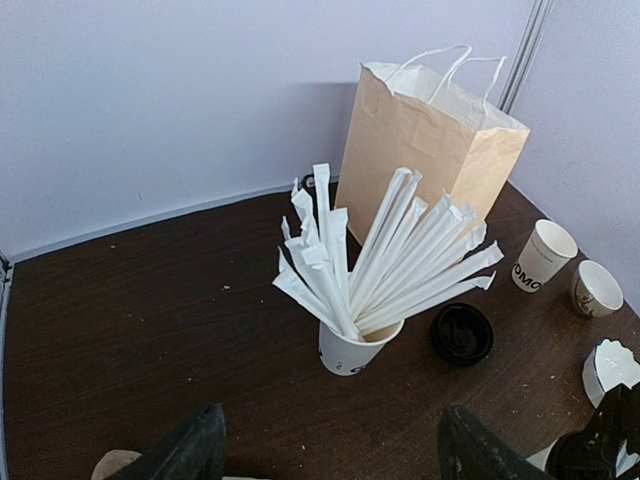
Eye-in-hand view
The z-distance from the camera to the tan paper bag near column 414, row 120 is thirty-four centimetres.
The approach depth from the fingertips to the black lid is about twenty-nine centimetres.
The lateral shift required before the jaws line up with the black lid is eighteen centimetres right.
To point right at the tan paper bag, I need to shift nine centimetres right and seven centimetres up.
